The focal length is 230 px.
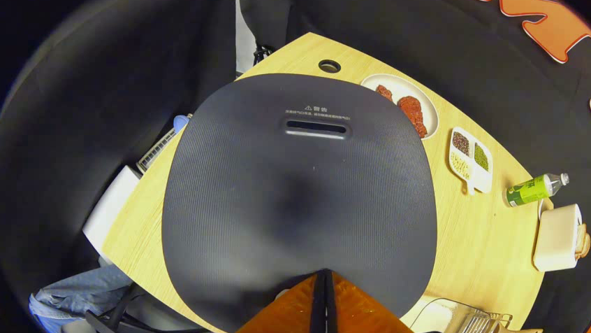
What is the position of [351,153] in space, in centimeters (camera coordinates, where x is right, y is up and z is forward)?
(4.2, 1.1, 16.4)

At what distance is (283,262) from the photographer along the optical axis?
0.131m

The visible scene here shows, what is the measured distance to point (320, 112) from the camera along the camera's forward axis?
0.575 ft

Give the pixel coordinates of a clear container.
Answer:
(436, 315)

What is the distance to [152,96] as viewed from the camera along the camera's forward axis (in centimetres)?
69.0

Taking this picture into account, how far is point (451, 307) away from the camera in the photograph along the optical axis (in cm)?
29.2

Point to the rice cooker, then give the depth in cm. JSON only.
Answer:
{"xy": [297, 193], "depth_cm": 14.9}

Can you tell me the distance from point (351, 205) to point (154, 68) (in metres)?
0.813

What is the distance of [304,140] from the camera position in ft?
0.540

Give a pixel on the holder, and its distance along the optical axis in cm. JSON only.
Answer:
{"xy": [477, 327], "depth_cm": 25.4}

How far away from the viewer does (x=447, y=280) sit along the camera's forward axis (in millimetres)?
306

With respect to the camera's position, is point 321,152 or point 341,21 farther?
point 341,21

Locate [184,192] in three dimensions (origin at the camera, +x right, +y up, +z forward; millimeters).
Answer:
(-79, -19, 143)

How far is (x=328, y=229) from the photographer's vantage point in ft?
0.463

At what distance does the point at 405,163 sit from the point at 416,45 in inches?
21.23

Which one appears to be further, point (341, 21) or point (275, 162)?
point (341, 21)

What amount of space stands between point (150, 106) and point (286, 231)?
877 millimetres

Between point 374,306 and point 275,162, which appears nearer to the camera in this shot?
point 374,306

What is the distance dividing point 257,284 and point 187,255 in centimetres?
5.2

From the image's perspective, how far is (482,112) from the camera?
0.489m
